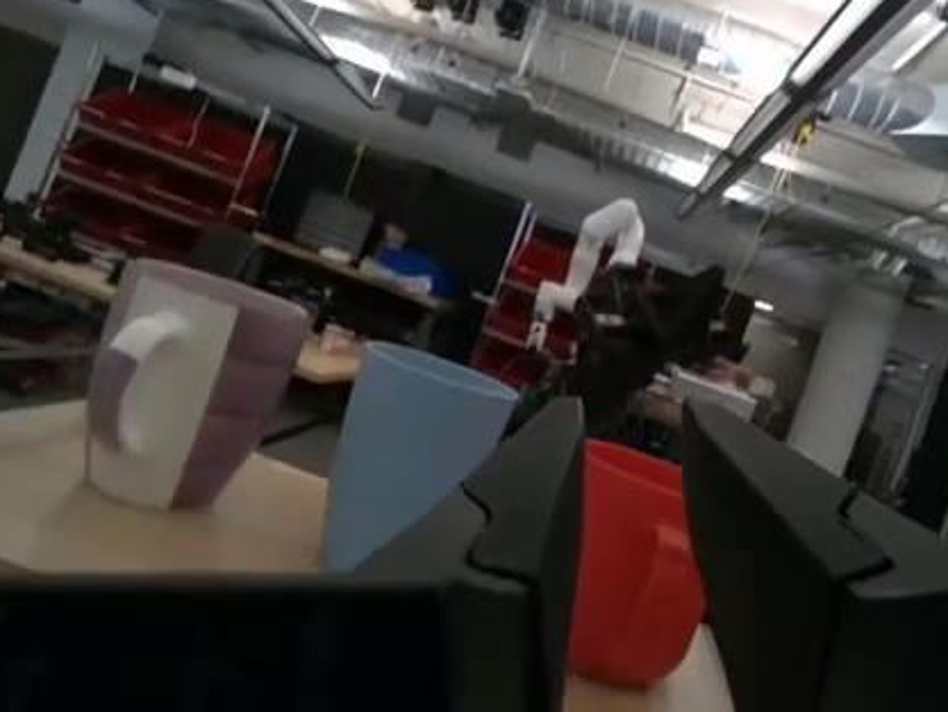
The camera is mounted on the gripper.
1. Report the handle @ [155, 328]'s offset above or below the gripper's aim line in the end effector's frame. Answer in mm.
55 mm down
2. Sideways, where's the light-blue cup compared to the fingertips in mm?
77 mm left
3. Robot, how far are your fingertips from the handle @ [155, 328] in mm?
about 269 mm
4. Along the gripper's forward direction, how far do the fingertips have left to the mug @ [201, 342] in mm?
about 199 mm
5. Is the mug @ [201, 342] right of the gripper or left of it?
left
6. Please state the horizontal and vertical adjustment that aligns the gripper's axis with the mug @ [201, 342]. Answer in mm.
175 mm left; 66 mm down
